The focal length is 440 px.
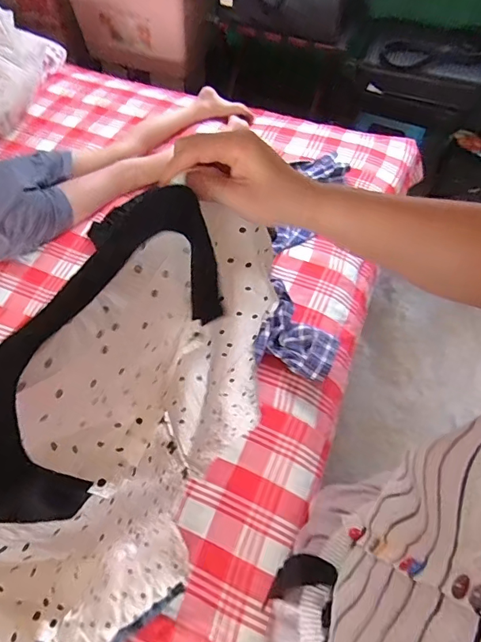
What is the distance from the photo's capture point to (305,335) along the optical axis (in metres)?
1.051

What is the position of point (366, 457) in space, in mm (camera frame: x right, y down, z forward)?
(399, 426, 1461)

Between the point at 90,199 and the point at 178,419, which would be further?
the point at 90,199

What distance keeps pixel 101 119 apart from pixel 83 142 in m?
0.127

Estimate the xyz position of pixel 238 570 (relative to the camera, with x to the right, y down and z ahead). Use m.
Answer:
(-0.007, 0.454, 0.851)

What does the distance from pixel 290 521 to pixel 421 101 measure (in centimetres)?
165.8

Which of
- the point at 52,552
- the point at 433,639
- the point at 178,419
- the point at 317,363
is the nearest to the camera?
the point at 433,639

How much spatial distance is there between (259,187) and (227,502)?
0.728 metres

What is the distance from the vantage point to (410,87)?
5.480ft

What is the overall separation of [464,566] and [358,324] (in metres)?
0.941

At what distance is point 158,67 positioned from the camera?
6.502 ft

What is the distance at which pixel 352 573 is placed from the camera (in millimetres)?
389

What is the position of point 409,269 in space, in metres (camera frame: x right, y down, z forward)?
(0.154, -0.049, 0.405)

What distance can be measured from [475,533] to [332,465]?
1237 millimetres

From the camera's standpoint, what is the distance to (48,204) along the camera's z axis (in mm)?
1176

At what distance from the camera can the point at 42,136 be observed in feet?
4.761

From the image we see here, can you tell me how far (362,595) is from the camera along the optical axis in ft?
1.139

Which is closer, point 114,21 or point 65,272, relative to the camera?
point 65,272

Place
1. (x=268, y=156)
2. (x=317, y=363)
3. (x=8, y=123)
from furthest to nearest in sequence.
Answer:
1. (x=8, y=123)
2. (x=317, y=363)
3. (x=268, y=156)

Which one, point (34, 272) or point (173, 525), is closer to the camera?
point (173, 525)

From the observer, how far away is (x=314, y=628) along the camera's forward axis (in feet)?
1.437

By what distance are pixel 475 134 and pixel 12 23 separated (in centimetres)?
190.8

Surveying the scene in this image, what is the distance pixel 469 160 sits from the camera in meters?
1.804
